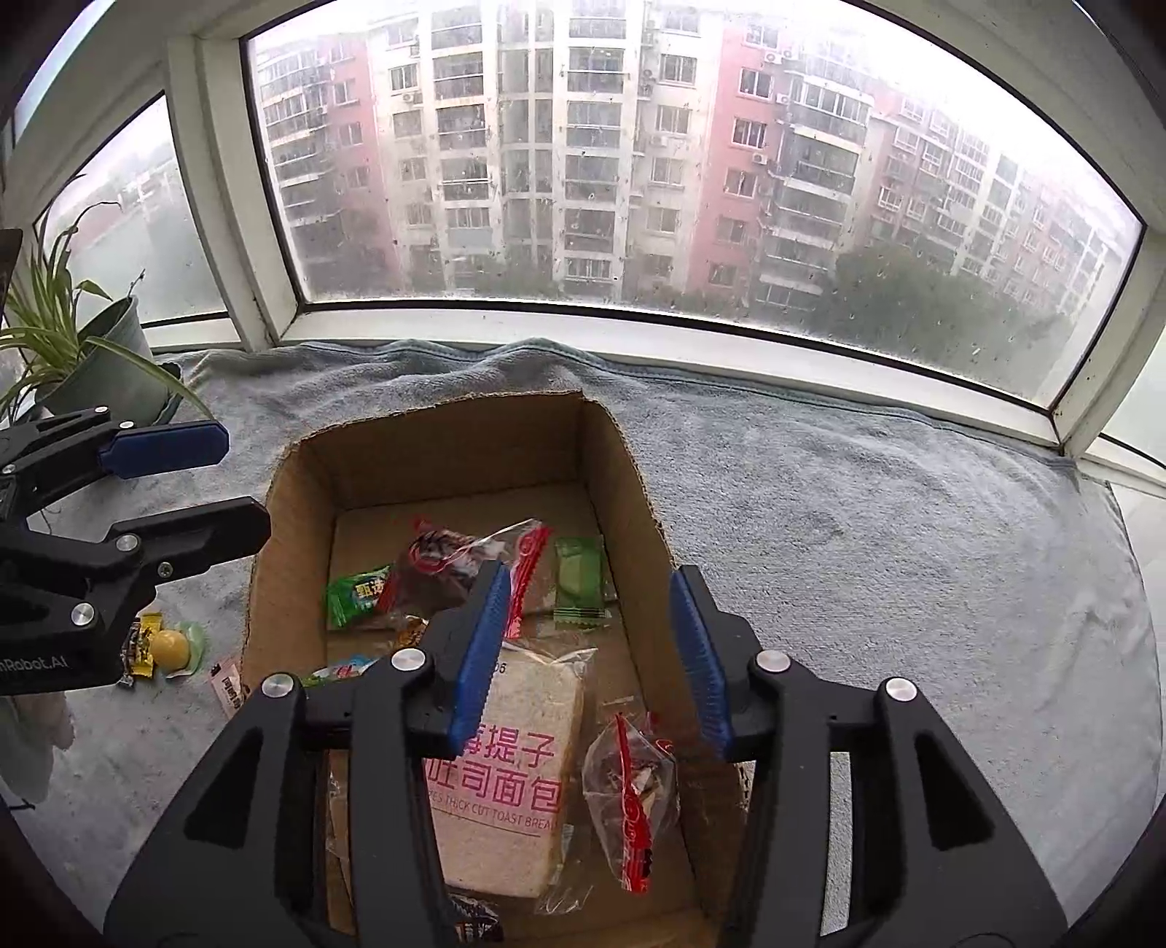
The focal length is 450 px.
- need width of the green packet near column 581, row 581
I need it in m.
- Close to 0.023 m.
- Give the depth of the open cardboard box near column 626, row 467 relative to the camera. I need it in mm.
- It's about 194 mm away.
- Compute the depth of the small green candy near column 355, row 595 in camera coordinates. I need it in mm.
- The depth is 193 mm.
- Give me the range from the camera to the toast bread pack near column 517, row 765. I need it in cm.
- Looks like 12.4 cm.
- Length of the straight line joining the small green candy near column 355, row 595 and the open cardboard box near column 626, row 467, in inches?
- Roughly 5.7 in in a straight line.
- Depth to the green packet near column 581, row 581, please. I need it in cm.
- Around 20.8 cm.
